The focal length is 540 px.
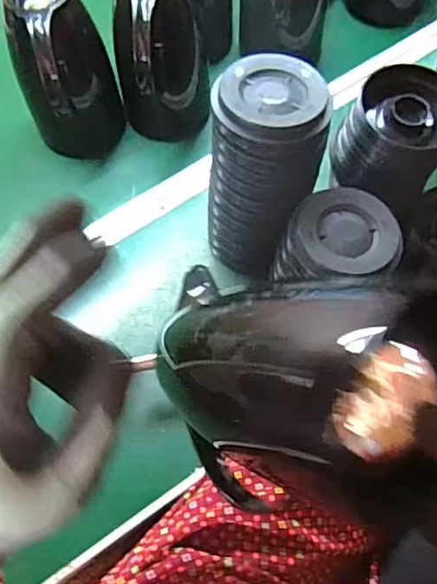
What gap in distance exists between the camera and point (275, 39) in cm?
88.3

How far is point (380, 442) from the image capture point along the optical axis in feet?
0.94

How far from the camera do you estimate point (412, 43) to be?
3.046ft

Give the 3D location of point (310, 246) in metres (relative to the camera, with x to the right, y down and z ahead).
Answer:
(0.098, -0.042, 0.589)

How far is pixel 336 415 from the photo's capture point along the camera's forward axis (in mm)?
288

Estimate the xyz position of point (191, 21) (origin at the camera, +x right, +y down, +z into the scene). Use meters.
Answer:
(-0.033, -0.332, 0.771)

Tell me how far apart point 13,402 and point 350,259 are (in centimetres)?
43.9

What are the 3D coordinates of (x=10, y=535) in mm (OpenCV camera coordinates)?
(-92, 108, 224)

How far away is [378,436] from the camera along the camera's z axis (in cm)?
28.7

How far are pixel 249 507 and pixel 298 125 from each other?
1.241 ft

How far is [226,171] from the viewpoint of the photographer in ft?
2.12

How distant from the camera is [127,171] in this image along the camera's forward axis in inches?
34.09

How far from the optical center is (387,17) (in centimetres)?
99.9

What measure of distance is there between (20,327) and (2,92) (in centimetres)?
98.3

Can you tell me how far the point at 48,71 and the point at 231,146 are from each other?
250 millimetres

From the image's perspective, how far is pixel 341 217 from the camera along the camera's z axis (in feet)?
2.01

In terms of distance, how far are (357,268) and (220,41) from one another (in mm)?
516

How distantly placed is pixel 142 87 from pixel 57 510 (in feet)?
2.05
